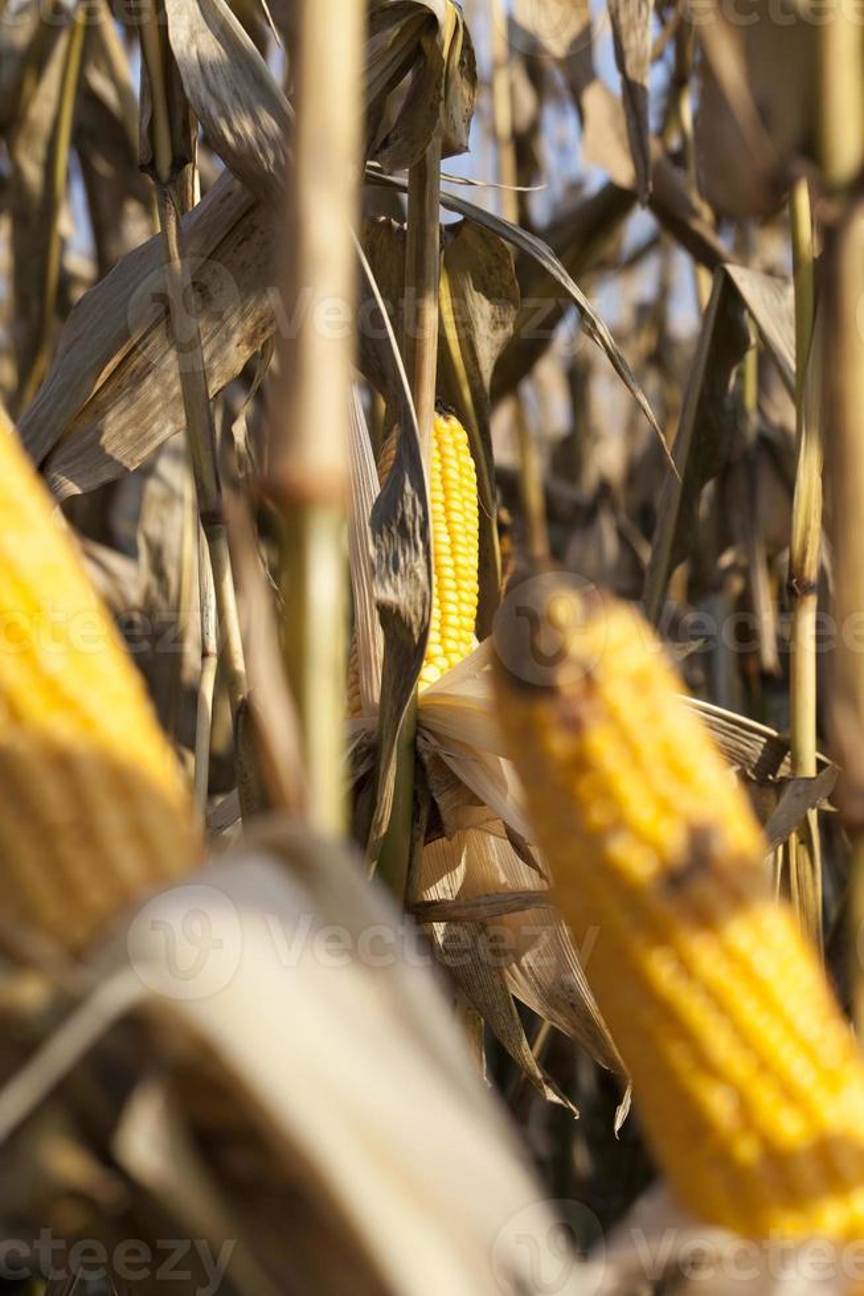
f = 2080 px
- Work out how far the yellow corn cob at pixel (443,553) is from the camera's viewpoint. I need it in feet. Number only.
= 4.2
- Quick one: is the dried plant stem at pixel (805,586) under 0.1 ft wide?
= Yes.
